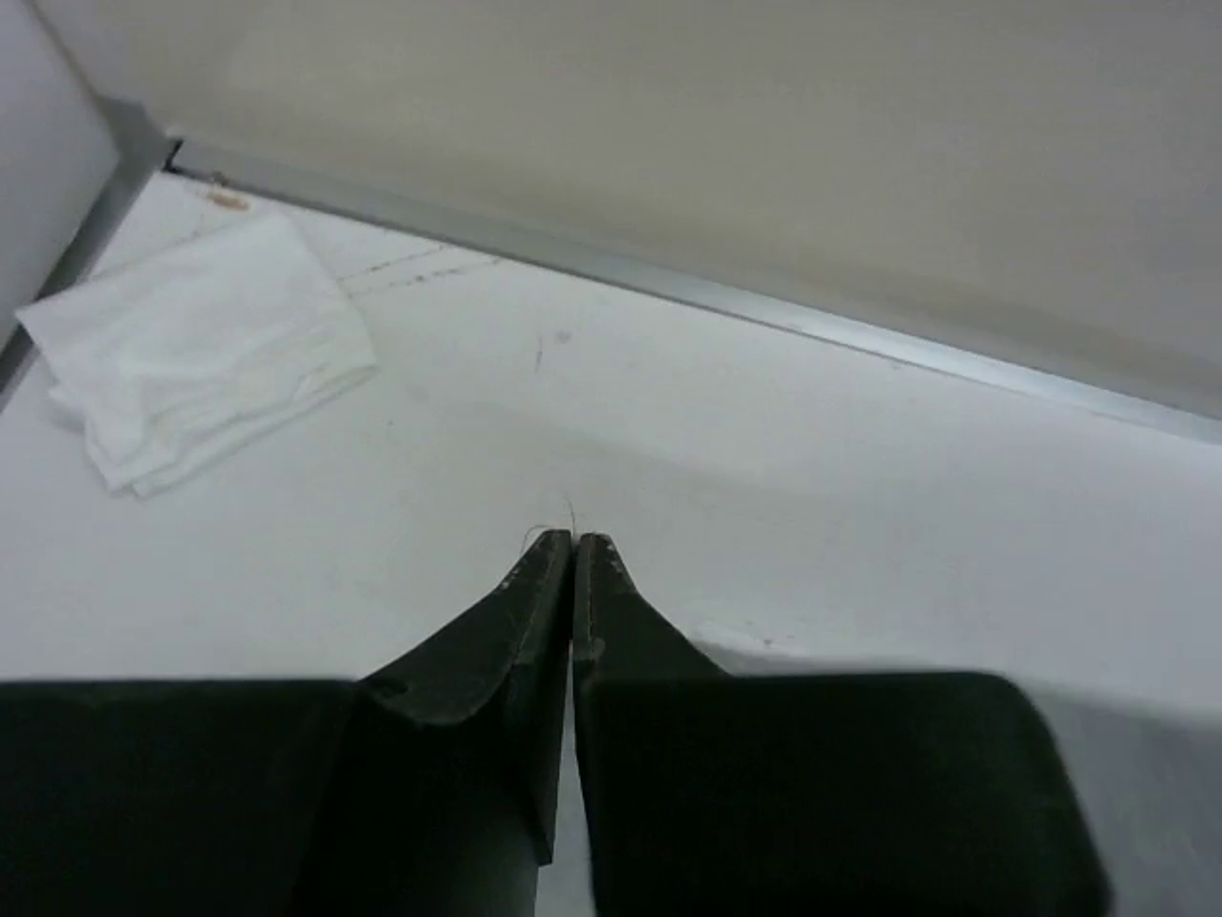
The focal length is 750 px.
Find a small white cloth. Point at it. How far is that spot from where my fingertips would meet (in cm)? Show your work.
Where the fingertips would meet: pixel (573, 552), depth ≈ 14.9 cm
Small white cloth: pixel (193, 348), depth ≈ 43.2 cm
Forward = object depth - fingertip depth = 43.2 - 14.9 = 28.3 cm
Right of the fingertips ≈ -23.1 cm
Down from the fingertips ≈ -8.7 cm
Straight-line distance = √(forward² + right² + down²) = √(28.3² + (-23.1)² + (-8.7)²) = 37.6 cm
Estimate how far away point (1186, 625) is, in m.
0.430
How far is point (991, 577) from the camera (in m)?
0.433
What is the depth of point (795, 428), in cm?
46.0
